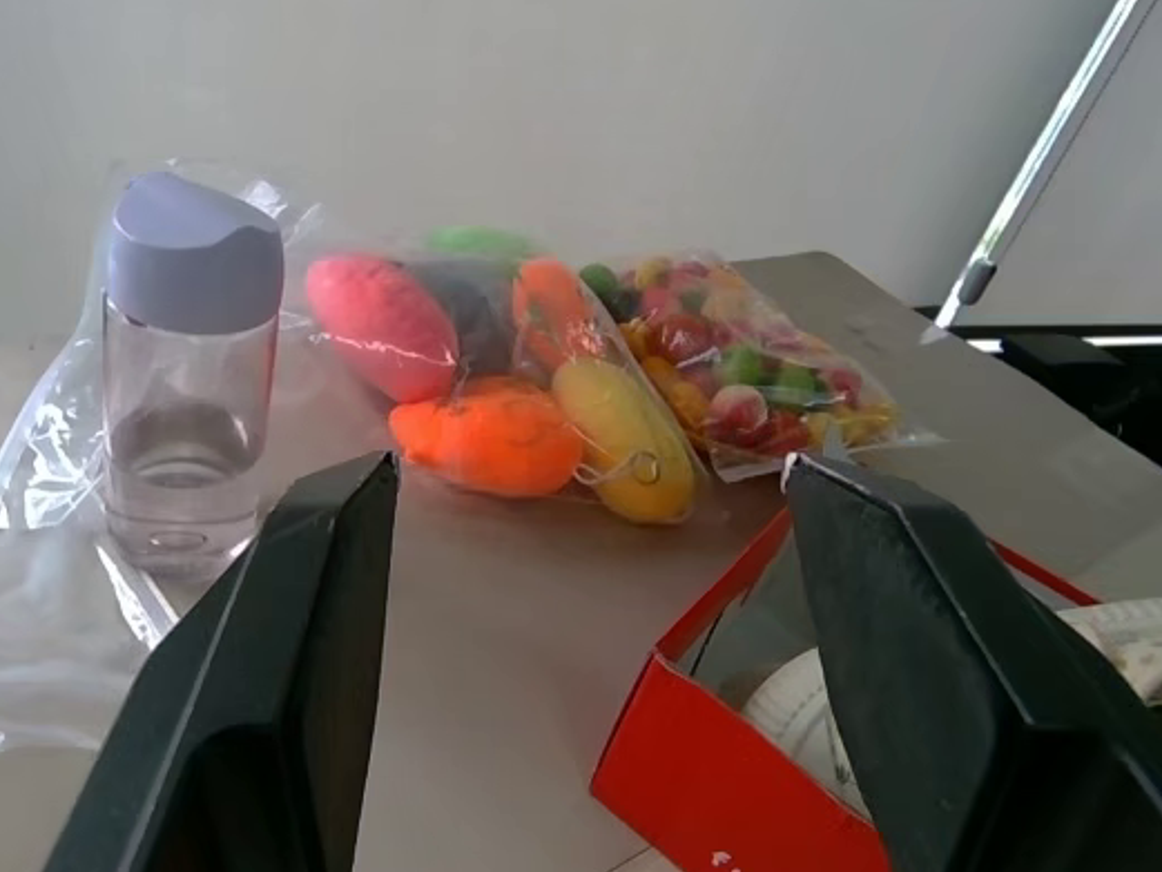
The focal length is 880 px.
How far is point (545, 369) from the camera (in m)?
0.458
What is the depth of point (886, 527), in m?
0.078
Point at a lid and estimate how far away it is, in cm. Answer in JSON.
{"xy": [197, 255], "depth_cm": 29.4}
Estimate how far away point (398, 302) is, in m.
0.422
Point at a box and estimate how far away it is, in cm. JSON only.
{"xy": [688, 772], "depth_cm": 28.3}
